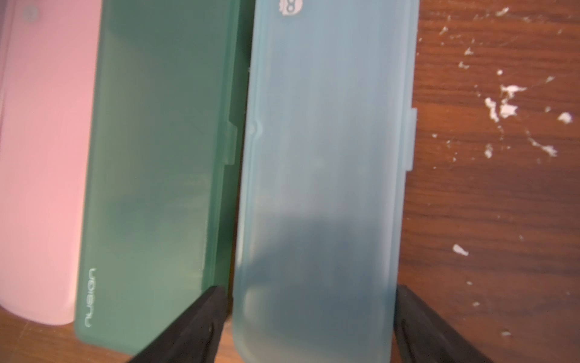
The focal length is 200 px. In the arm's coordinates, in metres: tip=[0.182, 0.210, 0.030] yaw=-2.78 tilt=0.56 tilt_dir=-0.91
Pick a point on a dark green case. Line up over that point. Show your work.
Dark green case: pixel (174, 63)
Spot straight below the gripper: (299, 298)
Offset right in the picture ~ -0.063 m
Offset up in the picture ~ 0.106 m
Picture right, in the arm's axes = (cos(yaw), sin(yaw)) = (cos(-2.78), sin(-2.78)) = (-0.935, -0.354)
Picture up, in the arm's axes = (-sin(yaw), cos(yaw)) = (0.354, -0.935)
Move = offset right * picture right + offset up * picture up = -0.063 * (-0.935, -0.354) + 0.106 * (0.354, -0.935) = (0.096, -0.077) m
New position = tip + move = (0.182, 0.210) + (0.096, -0.077) = (0.278, 0.133) m
Distance to move = sqrt(0.096**2 + (-0.077)**2) = 0.123 m
Already lined up (within 0.02 m)? 0.123 >= 0.02, so no
